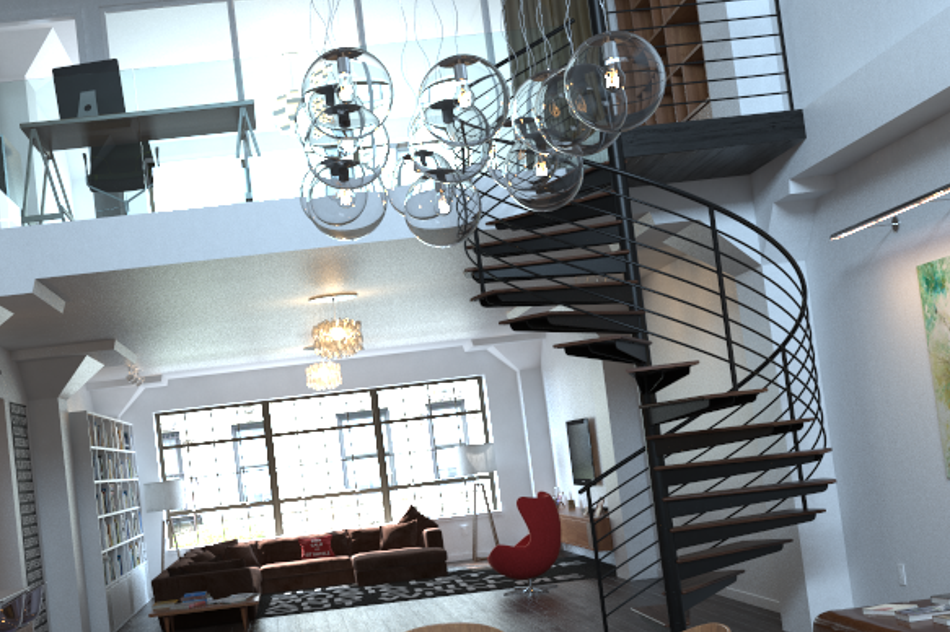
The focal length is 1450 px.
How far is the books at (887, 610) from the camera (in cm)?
743.3
